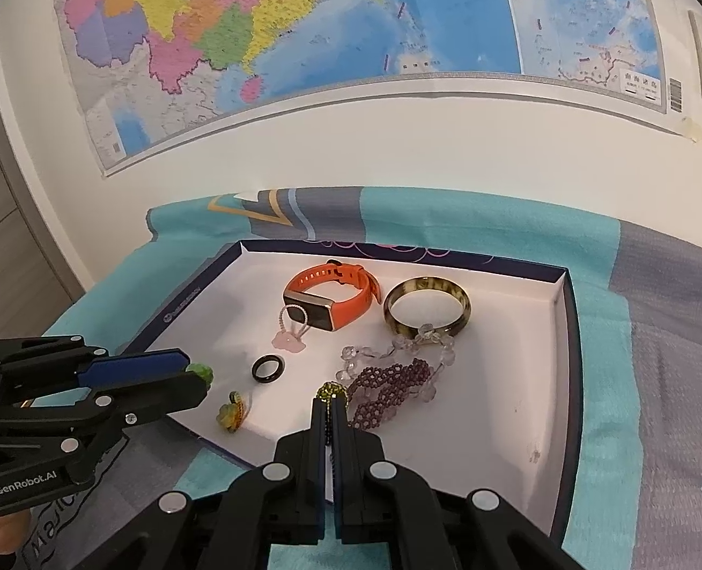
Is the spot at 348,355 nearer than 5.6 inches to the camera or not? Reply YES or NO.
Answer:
NO
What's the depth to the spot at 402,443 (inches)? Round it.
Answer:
approx. 6 inches
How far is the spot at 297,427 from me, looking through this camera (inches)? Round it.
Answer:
approx. 7 inches
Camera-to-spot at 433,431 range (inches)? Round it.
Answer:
approx. 6 inches
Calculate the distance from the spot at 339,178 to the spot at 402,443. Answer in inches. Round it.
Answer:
approx. 11 inches
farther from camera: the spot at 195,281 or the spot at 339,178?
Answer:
the spot at 339,178
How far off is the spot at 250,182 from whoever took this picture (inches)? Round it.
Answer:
approx. 16 inches
